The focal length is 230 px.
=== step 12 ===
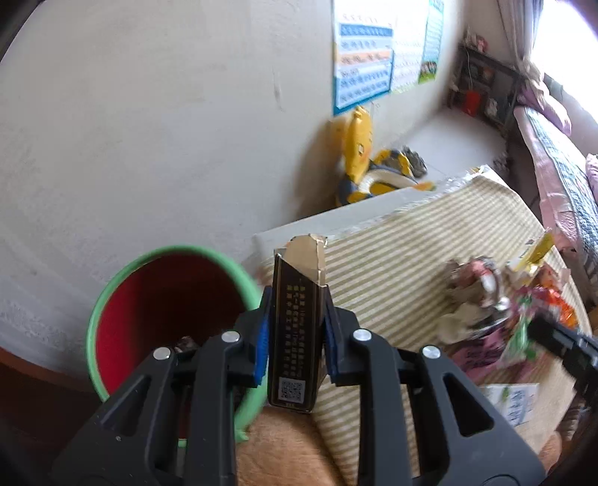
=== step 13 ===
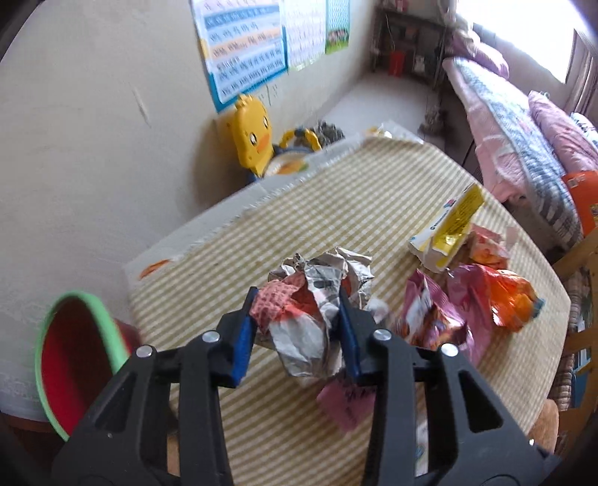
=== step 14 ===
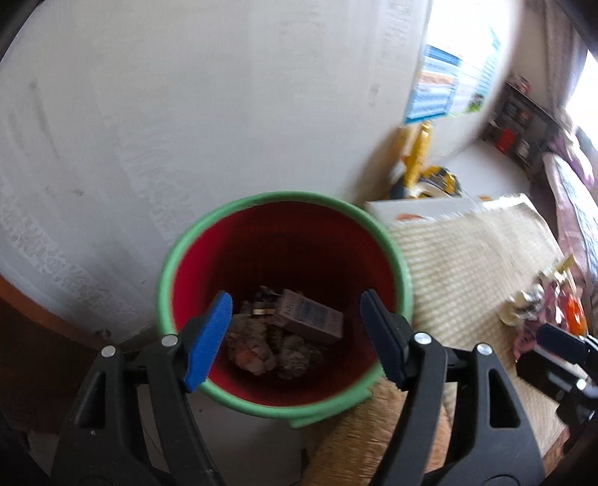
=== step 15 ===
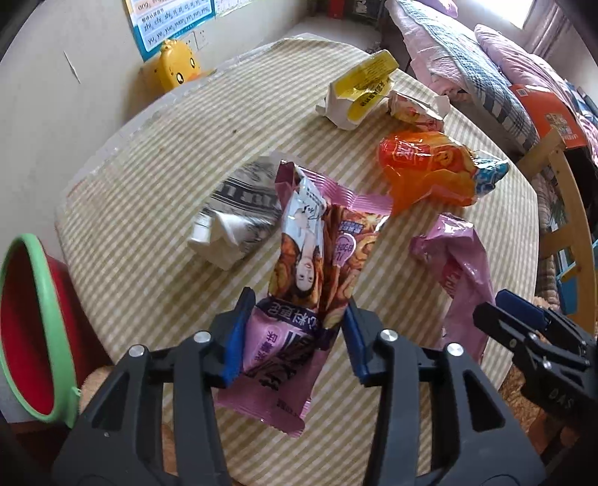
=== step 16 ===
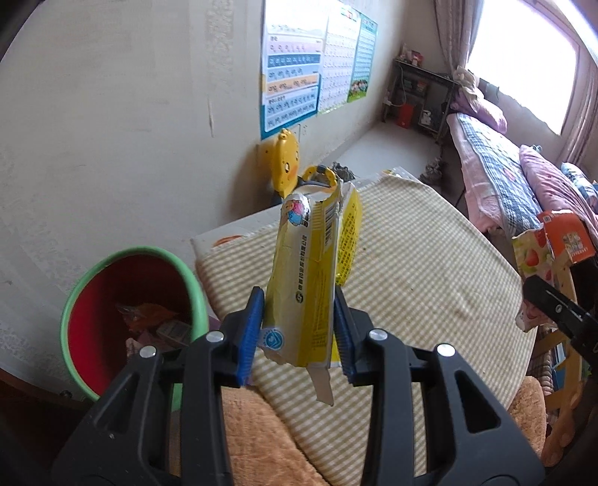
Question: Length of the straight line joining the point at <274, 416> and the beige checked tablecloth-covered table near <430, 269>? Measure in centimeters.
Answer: Around 32.2 centimetres, point to point.

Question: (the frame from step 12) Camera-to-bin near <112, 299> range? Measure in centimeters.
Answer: Roughly 22.9 centimetres from the viewpoint.

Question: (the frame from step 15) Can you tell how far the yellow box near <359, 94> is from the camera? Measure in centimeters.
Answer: 18.9 centimetres from the camera.

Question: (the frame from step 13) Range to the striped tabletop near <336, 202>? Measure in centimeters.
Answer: The striped tabletop near <336, 202> sits about 28.8 centimetres away.

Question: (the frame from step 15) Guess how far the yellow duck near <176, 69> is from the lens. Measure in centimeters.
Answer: It's roughly 43.7 centimetres from the lens.

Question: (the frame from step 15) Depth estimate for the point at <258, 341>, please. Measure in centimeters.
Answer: Somewhere near 8.8 centimetres.

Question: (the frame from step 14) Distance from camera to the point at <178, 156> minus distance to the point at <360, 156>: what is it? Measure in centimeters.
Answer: Roughly -30.0 centimetres.

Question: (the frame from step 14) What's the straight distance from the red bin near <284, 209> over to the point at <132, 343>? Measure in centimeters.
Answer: 64.4 centimetres or so.

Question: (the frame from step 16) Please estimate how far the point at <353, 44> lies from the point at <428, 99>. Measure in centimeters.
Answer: Around 165.7 centimetres.

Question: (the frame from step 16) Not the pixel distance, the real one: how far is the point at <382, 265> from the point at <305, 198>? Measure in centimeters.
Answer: Best guess: 23.4 centimetres.

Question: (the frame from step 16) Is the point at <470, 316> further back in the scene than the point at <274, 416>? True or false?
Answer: true

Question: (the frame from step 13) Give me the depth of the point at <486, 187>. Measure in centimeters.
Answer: I'd say 40.7 centimetres.

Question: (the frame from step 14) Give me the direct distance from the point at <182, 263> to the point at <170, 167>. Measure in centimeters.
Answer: About 16.7 centimetres.

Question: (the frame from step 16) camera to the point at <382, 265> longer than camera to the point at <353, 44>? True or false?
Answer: false

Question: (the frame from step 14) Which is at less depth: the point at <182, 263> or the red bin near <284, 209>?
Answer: Looks like the point at <182, 263>.

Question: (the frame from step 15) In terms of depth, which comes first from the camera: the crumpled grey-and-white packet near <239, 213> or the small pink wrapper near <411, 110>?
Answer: Pretty sure it's the crumpled grey-and-white packet.

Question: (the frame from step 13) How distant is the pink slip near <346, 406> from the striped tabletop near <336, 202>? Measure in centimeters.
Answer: approx 23.1 centimetres

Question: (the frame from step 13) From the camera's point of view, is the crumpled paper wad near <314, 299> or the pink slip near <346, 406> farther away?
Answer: the pink slip

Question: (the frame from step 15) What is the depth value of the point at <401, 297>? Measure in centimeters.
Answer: 16.6 centimetres from the camera.

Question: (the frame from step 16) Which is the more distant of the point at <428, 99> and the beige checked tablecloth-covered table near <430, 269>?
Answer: The point at <428, 99> is farther.

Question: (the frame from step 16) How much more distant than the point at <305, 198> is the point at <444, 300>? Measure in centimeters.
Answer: Something like 14.3 centimetres.

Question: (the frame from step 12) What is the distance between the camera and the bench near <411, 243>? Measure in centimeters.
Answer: 27.9 centimetres.

